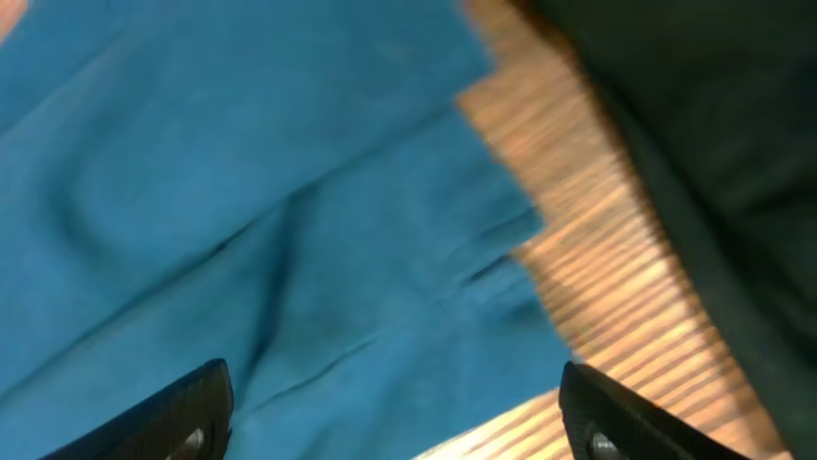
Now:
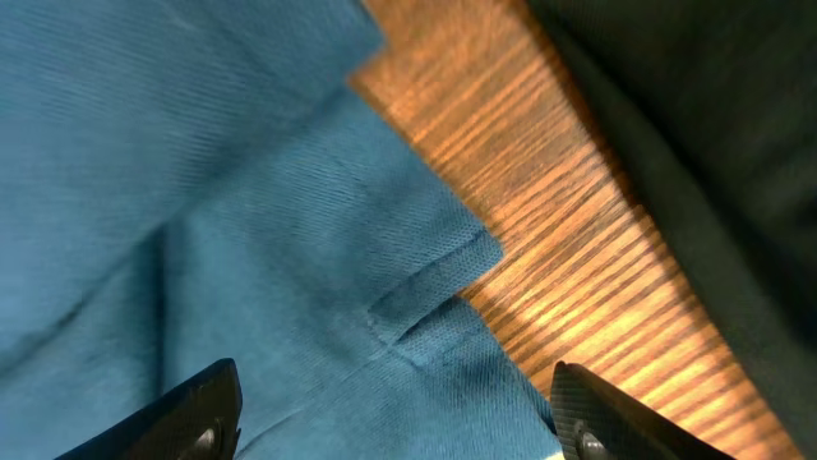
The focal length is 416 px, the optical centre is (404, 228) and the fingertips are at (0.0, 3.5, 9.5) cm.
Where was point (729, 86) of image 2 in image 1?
[705, 122]
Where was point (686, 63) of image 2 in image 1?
[678, 105]
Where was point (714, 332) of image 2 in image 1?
[696, 302]
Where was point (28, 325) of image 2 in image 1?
[187, 250]
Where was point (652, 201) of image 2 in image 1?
[655, 197]
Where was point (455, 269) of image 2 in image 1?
[510, 234]
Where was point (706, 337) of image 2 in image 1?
[690, 305]
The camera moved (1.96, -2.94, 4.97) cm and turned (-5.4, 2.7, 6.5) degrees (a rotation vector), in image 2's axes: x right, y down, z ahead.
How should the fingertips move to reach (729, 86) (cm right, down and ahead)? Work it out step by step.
Same point in image 1: (705, 122)
Lens distortion: small
Without the rotation = (705, 122) rotated by (5.4, -2.7, -6.5) degrees = (669, 51)
Disparity in x = 669 - 729 = -60 px
Pixels from centre = 669 - 404 = 265 px
Depth = (focal length × move right - pixels from centre × move ahead) / disparity = (416 × 1.96 - 265 × 4.97) / (-60) = (815.36 - 1317.05) / (-60) = -501.69 / (-60) = 8.4 cm
Right of the camera = (x - centre x) × depth / focal length = (729 - 404) × 8.4 / 416 = 6.6 cm
Down from the camera = (y - centre y) × depth / focal length = (86 - 228) × 8.4 / 416 = -2.9 cm
Offset = (right, down, depth) - fingertips = (6.6, -2.9, 8.4) - (0.0, 3.5, 9.5) = (6.6, -6.4, -1.1) cm
If I closed now, would that point be between the fingertips? no
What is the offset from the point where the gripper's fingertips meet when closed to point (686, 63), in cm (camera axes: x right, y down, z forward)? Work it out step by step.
Same point in image 1: (678, 105)
Lens distortion: small
Without the rotation = (678, 105) rotated by (5.4, -2.7, -6.5) degrees = (642, 36)
Disparity in x = 642 - 686 = -44 px
Pixels from centre = 642 - 404 = 238 px
Depth = (focal length × move right - pixels from centre × move ahead) / disparity = (416 × 1.96 - 238 × 4.97) / (-44) = (815.36 - 1182.86) / (-44) = -367.5 / (-44) = 8.4 cm
Right of the camera = (x - centre x) × depth / focal length = (686 - 404) × 8.4 / 416 = 5.7 cm
Down from the camera = (y - centre y) × depth / focal length = (63 - 228) × 8.4 / 416 = -3.3 cm
Offset = (right, down, depth) - fingertips = (5.7, -3.3, 8.4) - (0.0, 3.5, 9.5) = (5.7, -6.8, -1.1) cm
If I closed now, would that point be between the fingertips? no
